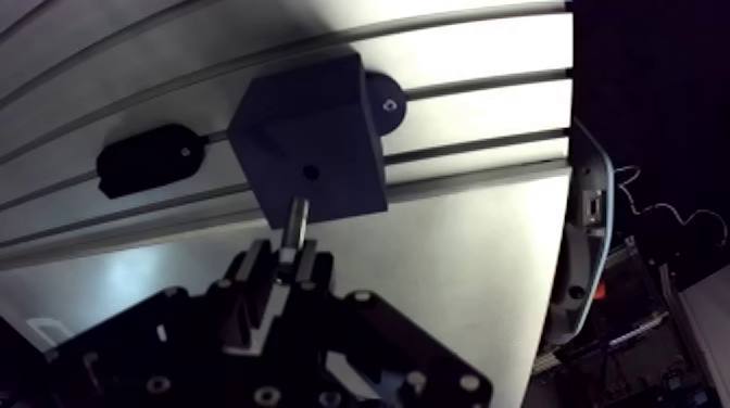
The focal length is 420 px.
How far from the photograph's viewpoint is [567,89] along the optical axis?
263 mm

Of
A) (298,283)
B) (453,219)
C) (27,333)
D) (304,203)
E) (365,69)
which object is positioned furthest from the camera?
(27,333)

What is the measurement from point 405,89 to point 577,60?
1.154m

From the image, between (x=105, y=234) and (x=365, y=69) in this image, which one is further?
(x=105, y=234)

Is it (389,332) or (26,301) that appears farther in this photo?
(26,301)

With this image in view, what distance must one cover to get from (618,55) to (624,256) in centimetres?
99.4

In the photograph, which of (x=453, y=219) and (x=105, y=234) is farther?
(x=105, y=234)

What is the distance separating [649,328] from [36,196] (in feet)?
6.414

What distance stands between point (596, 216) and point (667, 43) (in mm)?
1272

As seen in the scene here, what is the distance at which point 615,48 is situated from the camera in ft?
3.559

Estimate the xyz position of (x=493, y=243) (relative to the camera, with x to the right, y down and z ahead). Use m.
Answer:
(0.116, 0.025, 0.350)

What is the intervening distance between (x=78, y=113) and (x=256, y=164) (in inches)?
7.21

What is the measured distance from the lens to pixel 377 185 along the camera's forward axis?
234 millimetres

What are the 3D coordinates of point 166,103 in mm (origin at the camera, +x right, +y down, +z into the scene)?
(-141, -81, 272)

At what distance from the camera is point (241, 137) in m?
0.214

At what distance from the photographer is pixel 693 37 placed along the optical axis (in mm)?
1017

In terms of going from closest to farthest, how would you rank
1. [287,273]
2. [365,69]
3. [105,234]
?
[287,273], [365,69], [105,234]

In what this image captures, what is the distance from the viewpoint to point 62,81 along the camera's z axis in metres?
0.251

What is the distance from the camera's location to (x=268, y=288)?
0.157 metres

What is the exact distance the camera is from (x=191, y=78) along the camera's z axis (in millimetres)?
265

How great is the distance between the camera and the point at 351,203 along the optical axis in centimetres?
24.4

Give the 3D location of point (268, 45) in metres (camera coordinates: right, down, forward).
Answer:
(-0.059, -0.109, 0.246)

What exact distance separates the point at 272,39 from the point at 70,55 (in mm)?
161
